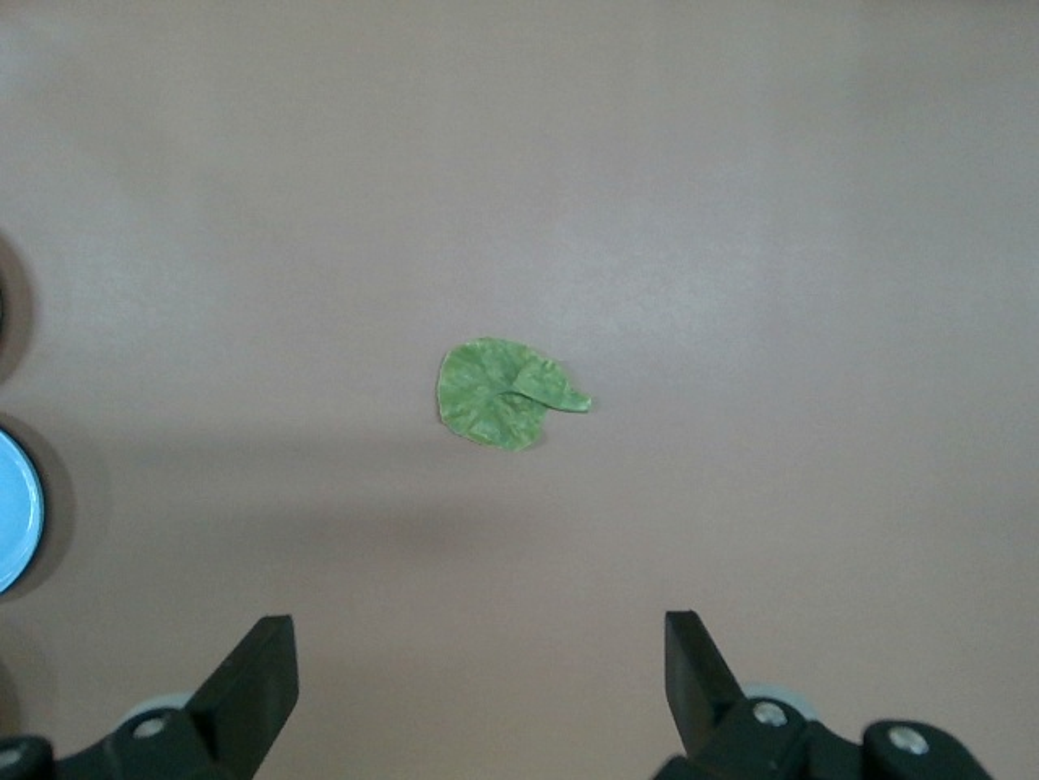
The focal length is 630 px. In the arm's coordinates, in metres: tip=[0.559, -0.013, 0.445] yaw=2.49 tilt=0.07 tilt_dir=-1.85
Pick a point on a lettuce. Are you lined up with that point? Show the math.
Lettuce: pixel (500, 392)
Going straight down, the gripper lands at: (520, 430)
Error right in the picture ≈ -0.019 m
Error up in the picture ≈ 0.037 m
Picture right, in the arm's axes = (cos(yaw), sin(yaw)) = (cos(2.49), sin(2.49)) = (-0.795, 0.606)
Picture up, in the arm's axes = (-sin(yaw), cos(yaw)) = (-0.606, -0.795)
Move = error right · picture right + error up · picture up = -0.019 · (-0.795, 0.606) + 0.037 · (-0.606, -0.795) = (-0.007, -0.041) m
New position = tip + move = (0.559, -0.013) + (-0.007, -0.041) = (0.552, -0.054) m
Length of the move = √((-0.007)² + (-0.041)²) = 0.042 m
Lined up (within 0.02 m)? 0.042 ≥ 0.02, so no
